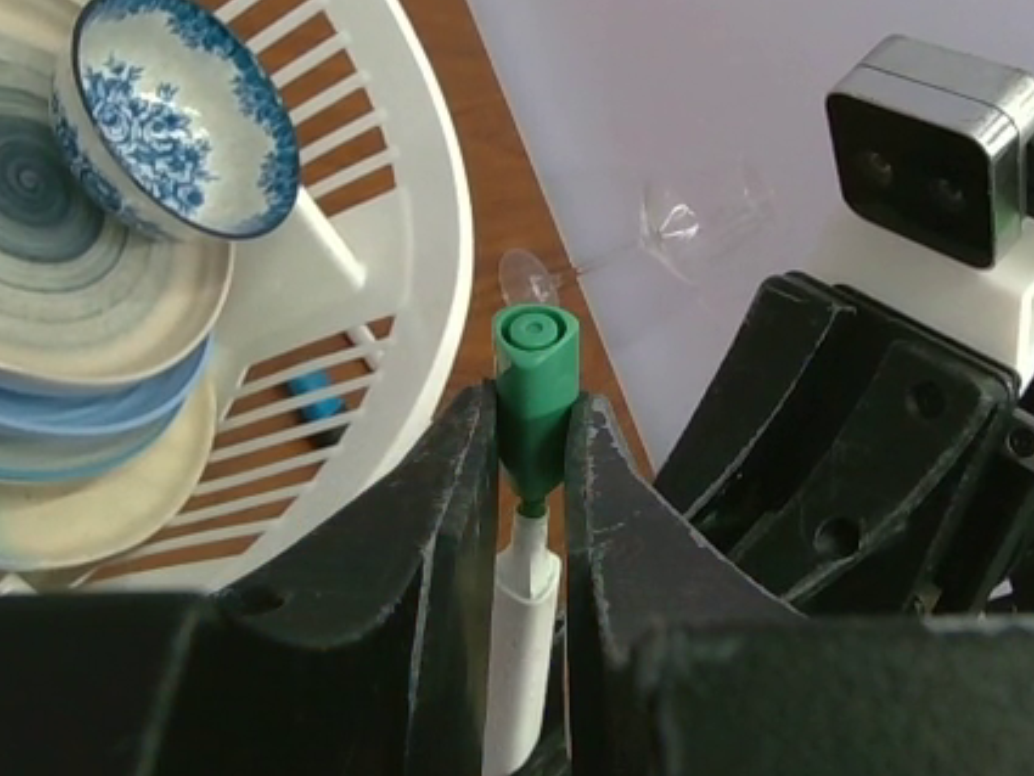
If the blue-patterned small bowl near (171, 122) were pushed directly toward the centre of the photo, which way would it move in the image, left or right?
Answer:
right
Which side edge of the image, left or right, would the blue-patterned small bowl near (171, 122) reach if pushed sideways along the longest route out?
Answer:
right
